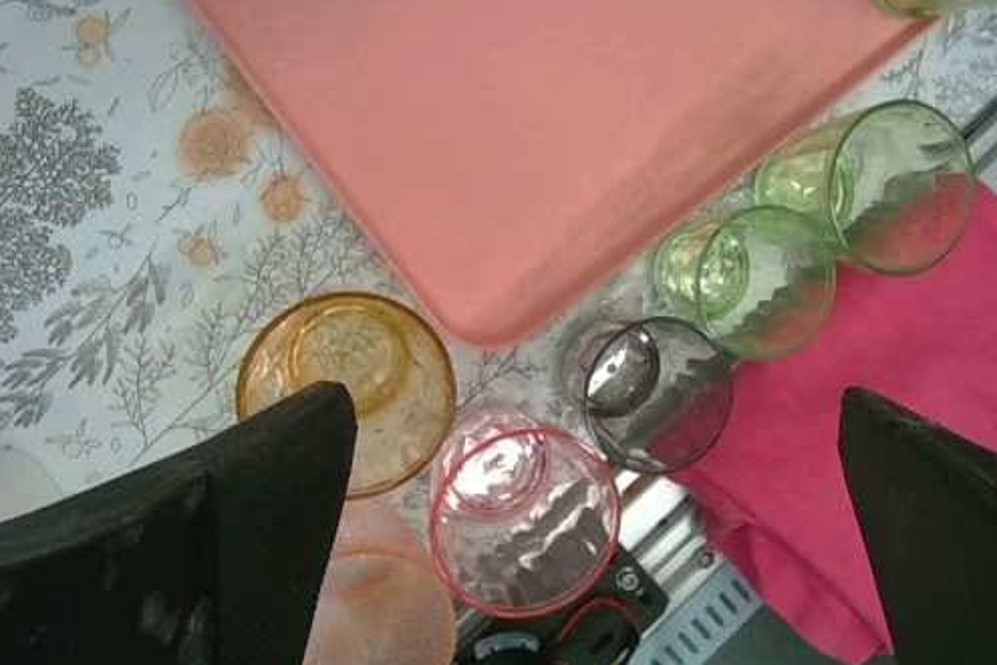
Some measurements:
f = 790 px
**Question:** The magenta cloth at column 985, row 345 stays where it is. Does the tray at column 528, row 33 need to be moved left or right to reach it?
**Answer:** right

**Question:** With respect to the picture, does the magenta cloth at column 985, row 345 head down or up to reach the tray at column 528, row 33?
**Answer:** up

